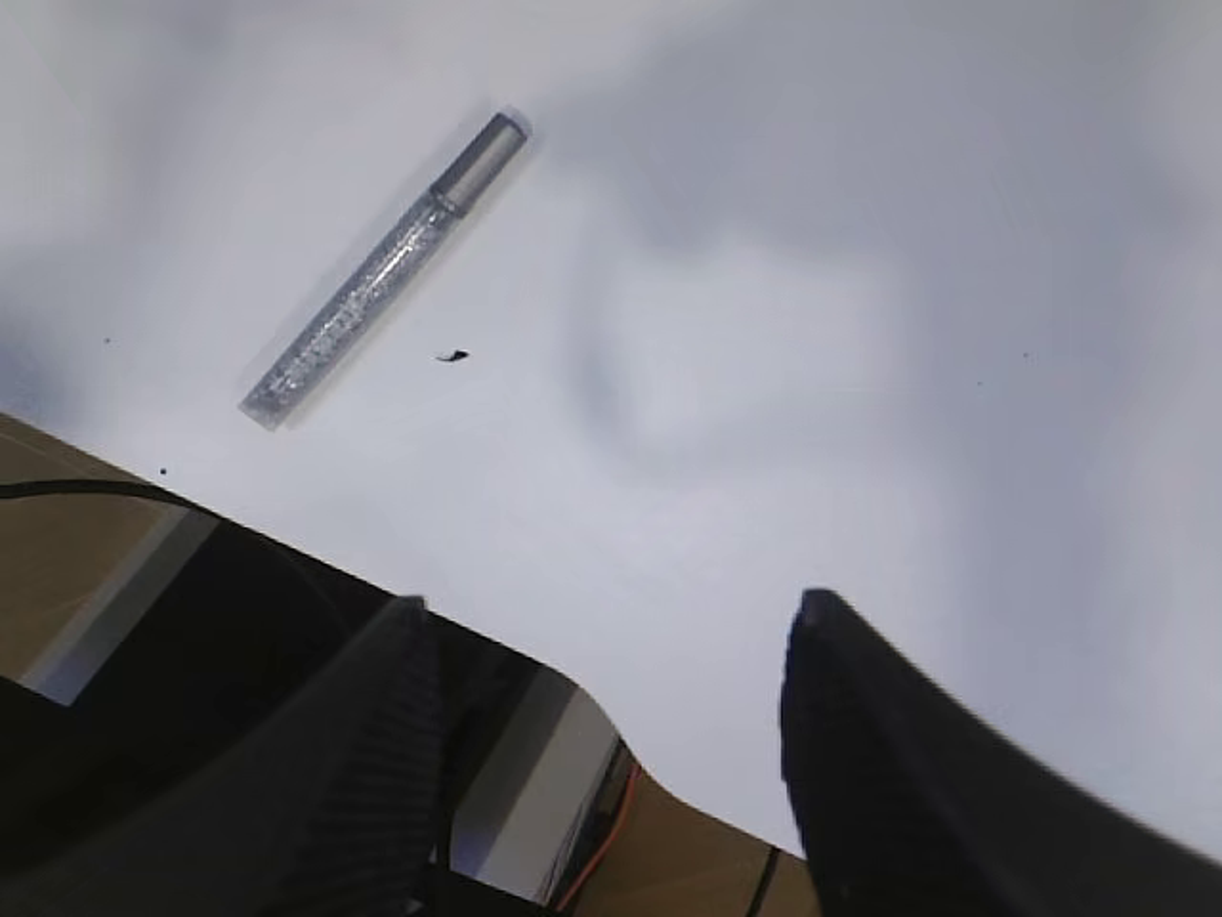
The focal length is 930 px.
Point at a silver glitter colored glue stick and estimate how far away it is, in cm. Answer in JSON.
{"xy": [451, 195], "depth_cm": 28.8}
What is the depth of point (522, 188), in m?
0.298
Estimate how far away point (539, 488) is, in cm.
31.5
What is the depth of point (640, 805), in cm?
112.7
